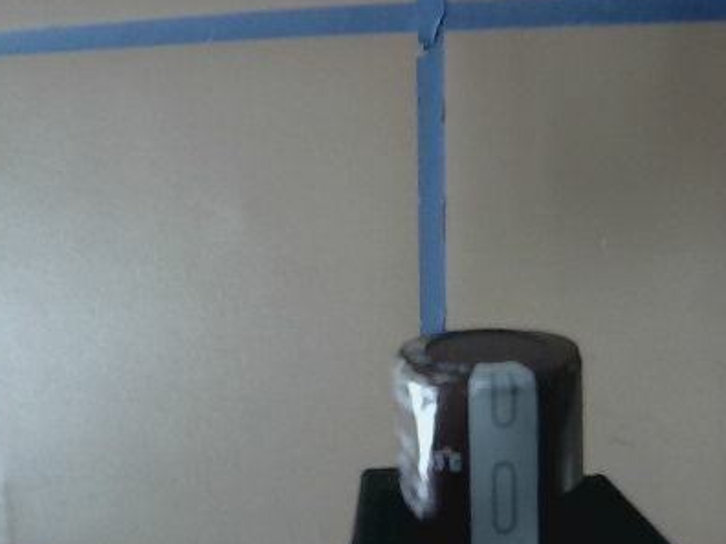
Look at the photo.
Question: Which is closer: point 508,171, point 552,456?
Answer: point 552,456

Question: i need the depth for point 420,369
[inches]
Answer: 5.0

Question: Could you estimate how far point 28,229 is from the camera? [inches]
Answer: 14.5

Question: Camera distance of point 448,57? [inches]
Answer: 10.8

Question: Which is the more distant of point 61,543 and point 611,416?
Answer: point 61,543

